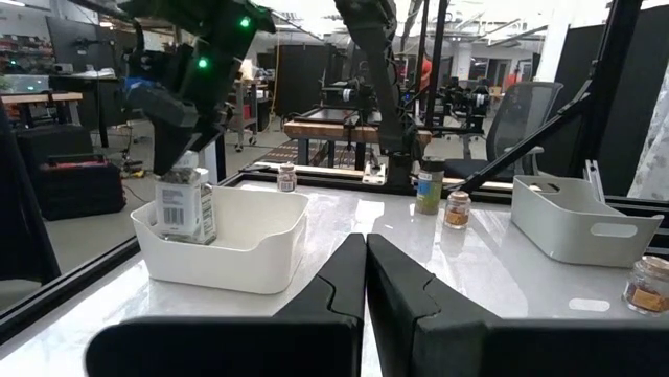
The picture puts pixel (253,195) at a depth of forty-nine centimetres.
Of pixel (329,200) and pixel (199,136), the one in front from the camera's view is pixel (199,136).
The estimated depth of pixel (546,325) from the camera is three centimetres.
Looking through the camera, pixel (255,137) is about four hundred ninety-nine centimetres away.
The distance separating pixel (577,19) and pixel (546,325) is roughly four hundred sixty-six centimetres.
Measured from the camera, pixel (440,283) is seven centimetres away.
The camera is separated from pixel (577,19) by three hundred fifty-two centimetres.
